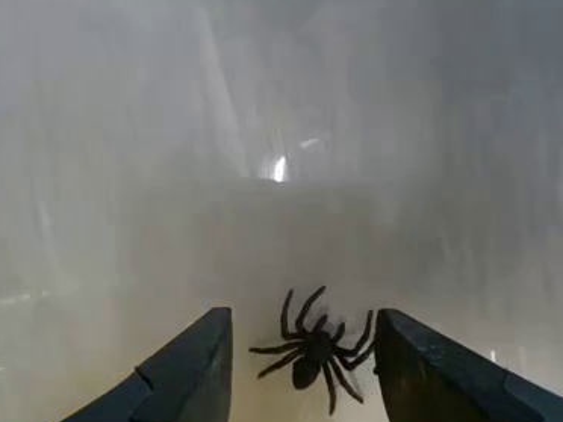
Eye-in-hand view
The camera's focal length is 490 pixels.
1. Estimate the distance from the camera to the black spider. A rough figure will do. Reply in plain English.
From where the picture was taken, the black spider is about 13cm away.
